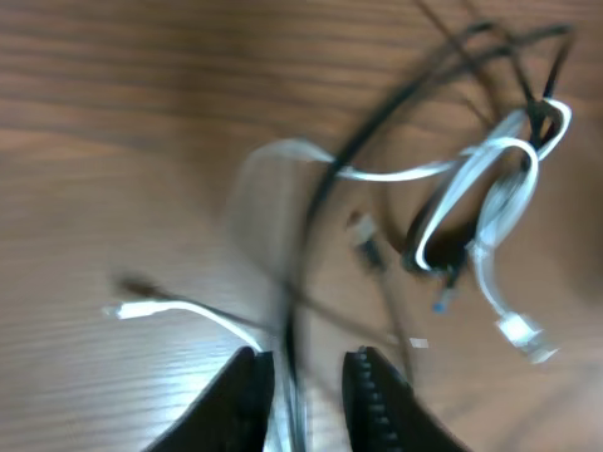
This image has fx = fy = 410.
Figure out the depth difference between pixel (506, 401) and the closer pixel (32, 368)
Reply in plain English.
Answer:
In this image, pixel (506, 401) is behind pixel (32, 368) by roughly 7.2 centimeters.
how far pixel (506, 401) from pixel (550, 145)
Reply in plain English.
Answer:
The Euclidean distance from pixel (506, 401) to pixel (550, 145) measures 18.6 centimeters.
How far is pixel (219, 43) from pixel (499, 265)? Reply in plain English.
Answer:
The Euclidean distance from pixel (219, 43) to pixel (499, 265) measures 23.1 centimeters.
